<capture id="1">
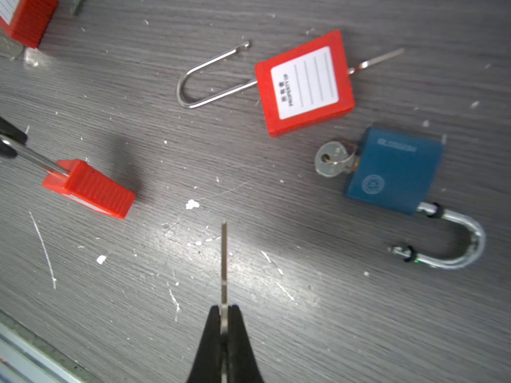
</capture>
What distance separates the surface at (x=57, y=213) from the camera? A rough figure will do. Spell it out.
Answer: One hundred eighty-one millimetres
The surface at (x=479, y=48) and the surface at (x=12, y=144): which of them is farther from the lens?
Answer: The surface at (x=479, y=48)
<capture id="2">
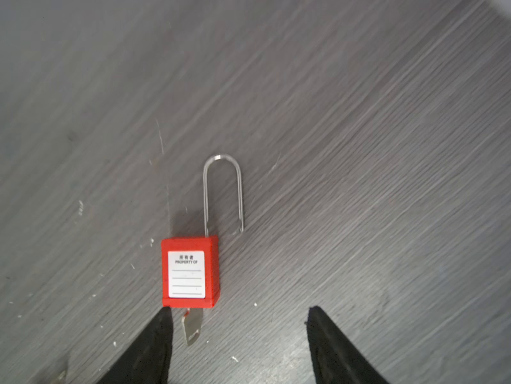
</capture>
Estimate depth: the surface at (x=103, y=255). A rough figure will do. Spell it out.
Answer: One hundred seventy-seven millimetres
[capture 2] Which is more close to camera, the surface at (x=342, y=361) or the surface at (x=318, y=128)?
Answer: The surface at (x=342, y=361)
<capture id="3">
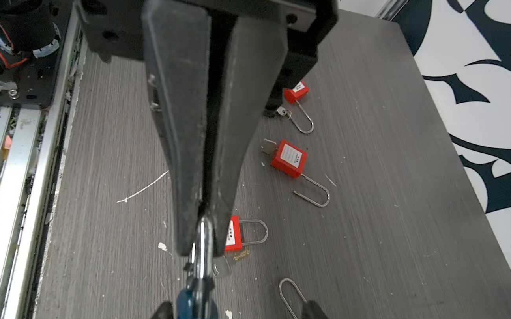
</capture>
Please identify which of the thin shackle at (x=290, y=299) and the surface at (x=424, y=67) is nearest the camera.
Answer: The thin shackle at (x=290, y=299)
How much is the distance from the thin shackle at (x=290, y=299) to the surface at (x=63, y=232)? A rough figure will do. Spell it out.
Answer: Two hundred seventy-three millimetres
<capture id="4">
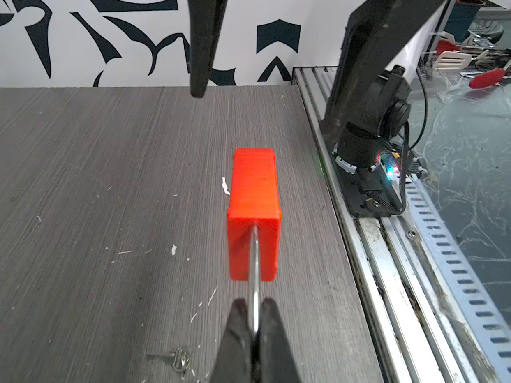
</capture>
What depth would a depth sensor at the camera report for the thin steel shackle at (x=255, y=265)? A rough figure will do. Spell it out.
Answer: Ninety-eight millimetres
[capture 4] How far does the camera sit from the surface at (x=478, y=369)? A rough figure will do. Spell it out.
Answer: Two hundred seventy-one millimetres
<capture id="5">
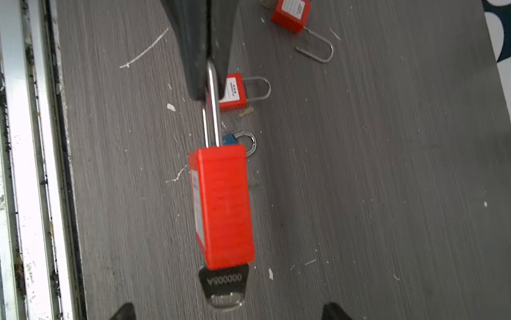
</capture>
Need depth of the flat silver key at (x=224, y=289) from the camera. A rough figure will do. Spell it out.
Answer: One hundred eight millimetres
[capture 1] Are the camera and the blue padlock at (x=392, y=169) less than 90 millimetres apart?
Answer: No
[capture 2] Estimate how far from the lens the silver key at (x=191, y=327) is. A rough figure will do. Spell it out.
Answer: One hundred sixty-nine millimetres
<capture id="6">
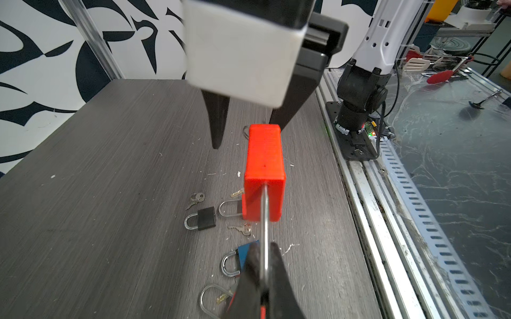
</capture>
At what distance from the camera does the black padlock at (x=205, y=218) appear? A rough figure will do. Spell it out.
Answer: Three hundred three millimetres
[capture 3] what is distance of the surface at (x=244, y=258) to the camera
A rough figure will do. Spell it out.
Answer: Three hundred thirty-four millimetres
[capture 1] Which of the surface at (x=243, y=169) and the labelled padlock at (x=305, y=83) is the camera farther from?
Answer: The surface at (x=243, y=169)
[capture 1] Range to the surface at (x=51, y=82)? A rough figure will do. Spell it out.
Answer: One hundred sixty-nine millimetres
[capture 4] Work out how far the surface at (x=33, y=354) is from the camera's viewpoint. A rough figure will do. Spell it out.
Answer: Two hundred seventy-two millimetres
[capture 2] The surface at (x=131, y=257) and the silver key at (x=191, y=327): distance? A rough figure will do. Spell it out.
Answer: Seventy-three millimetres
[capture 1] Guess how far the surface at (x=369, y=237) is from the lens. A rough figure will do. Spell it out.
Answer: One hundred forty-three millimetres
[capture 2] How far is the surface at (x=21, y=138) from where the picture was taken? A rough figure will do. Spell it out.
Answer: One hundred eighty-eight millimetres
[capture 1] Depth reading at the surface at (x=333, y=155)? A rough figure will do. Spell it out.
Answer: One hundred thirty-five millimetres
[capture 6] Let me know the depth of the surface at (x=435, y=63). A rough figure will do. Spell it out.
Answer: Six hundred forty millimetres
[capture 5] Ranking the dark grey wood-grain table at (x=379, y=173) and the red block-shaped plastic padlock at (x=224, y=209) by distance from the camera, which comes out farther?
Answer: The dark grey wood-grain table
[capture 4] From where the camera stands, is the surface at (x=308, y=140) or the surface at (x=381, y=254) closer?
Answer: The surface at (x=381, y=254)
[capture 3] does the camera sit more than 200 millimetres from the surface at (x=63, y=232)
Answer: Yes
